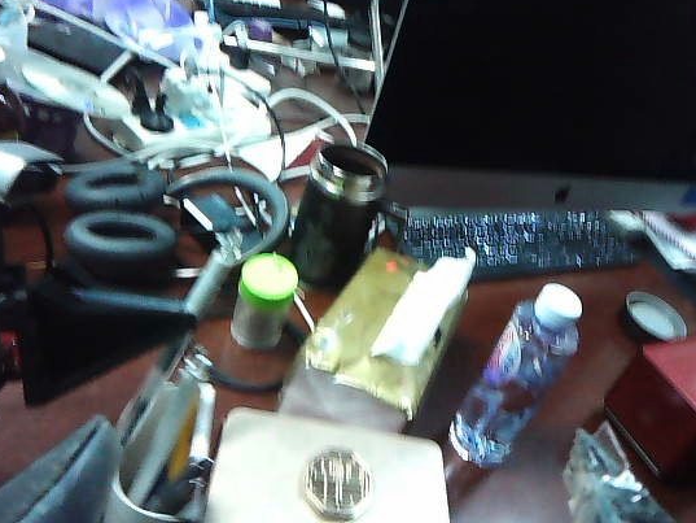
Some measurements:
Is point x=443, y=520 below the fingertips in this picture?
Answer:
Yes.
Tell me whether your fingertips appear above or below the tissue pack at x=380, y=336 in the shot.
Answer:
Below.
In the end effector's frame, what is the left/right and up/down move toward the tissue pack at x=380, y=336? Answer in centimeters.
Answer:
Left by 0.8 centimeters, down by 26.5 centimeters.
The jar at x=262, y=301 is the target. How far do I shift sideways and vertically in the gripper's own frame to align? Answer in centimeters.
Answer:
Left by 11.5 centimeters, down by 26.2 centimeters.
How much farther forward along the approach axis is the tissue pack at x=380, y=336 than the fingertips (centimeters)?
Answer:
30.0 centimeters.
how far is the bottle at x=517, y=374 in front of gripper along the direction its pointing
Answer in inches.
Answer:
11.0 inches.
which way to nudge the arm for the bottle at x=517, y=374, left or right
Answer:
Right.
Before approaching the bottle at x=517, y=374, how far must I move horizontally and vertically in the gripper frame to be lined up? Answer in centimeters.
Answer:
Right by 10.4 centimeters, down by 28.3 centimeters.
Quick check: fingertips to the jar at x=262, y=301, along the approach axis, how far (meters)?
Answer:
0.340 meters.
